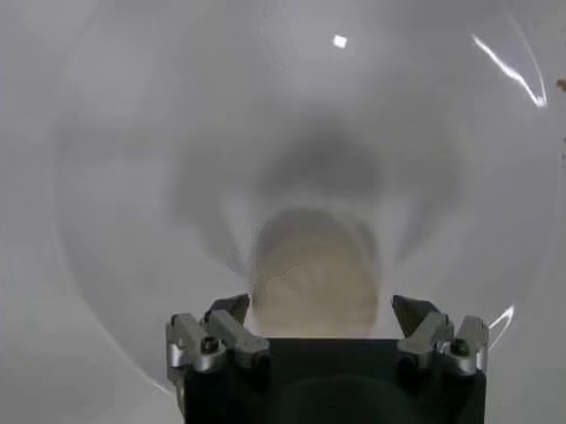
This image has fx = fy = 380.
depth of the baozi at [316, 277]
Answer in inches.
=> 9.9 in
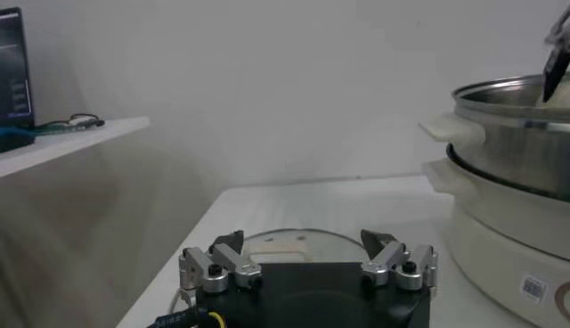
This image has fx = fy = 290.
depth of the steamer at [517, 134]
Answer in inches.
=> 9.8 in
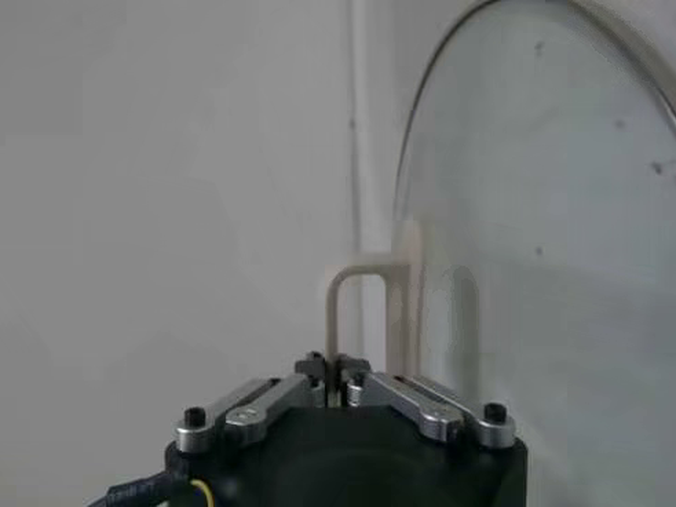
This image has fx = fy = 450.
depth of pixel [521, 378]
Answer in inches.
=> 7.2 in
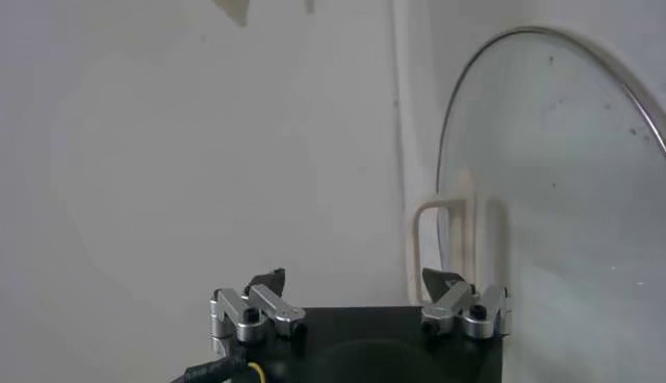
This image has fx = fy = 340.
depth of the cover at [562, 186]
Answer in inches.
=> 7.2 in
